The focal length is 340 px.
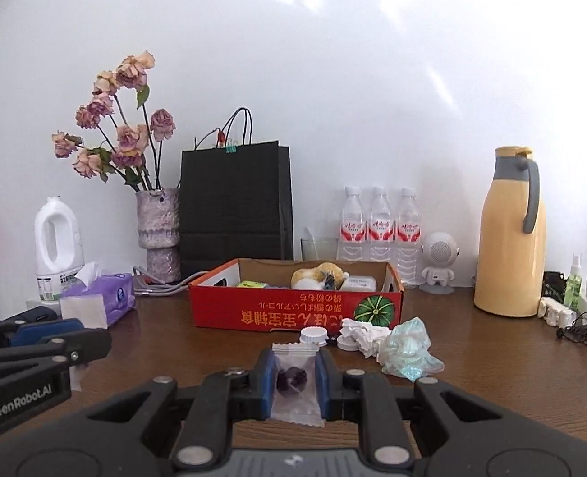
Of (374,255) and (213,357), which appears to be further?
(374,255)

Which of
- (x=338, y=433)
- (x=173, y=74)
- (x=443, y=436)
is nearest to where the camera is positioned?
(x=443, y=436)

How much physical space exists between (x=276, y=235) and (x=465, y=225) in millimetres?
438

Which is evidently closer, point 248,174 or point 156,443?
point 156,443

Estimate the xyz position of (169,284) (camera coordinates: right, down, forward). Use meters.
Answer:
(-0.303, 0.107, 0.775)

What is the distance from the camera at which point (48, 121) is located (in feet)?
3.191

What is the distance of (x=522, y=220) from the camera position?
0.477 m

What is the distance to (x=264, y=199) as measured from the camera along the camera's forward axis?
69.9 cm

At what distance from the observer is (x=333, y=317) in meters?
0.462

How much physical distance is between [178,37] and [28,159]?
0.797 meters

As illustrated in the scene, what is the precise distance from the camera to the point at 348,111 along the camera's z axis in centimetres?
74.5

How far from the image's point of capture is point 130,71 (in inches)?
21.23

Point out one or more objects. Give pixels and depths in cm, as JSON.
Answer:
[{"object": "dark purple sweet", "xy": [291, 378], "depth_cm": 11.8}]

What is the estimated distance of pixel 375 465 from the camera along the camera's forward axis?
0.049 metres

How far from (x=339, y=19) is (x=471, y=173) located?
500 millimetres

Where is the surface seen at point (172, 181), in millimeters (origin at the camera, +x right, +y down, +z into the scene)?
(-327, -161, 867)

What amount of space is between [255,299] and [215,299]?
64mm

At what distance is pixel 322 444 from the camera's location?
24.0cm
